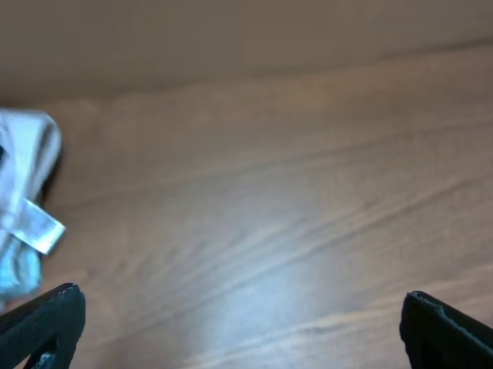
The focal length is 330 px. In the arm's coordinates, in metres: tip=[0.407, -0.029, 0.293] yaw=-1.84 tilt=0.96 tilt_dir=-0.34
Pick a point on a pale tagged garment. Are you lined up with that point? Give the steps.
Pale tagged garment: at (13, 219)
Spot straight below the gripper: (214, 350)
Gap right in the picture ≈ -0.208 m
Gap up in the picture ≈ 0.110 m
Picture right, in the arm's axes = (cos(yaw), sin(yaw)) = (cos(-1.84), sin(-1.84)) = (-0.266, -0.964)
Picture up, in the arm's axes = (-sin(yaw), cos(yaw)) = (0.964, -0.266)
Move = gap right × picture right + gap up × picture up = -0.208 × (-0.266, -0.964) + 0.110 × (0.964, -0.266) = (0.161, 0.171) m
Goal = tip + move = (0.407, -0.029) + (0.161, 0.171) = (0.568, 0.142) m
Distance to move = √(0.161² + 0.171²) = 0.235 m
Lined up (within 0.02 m)? 0.235 ≥ 0.02, so no
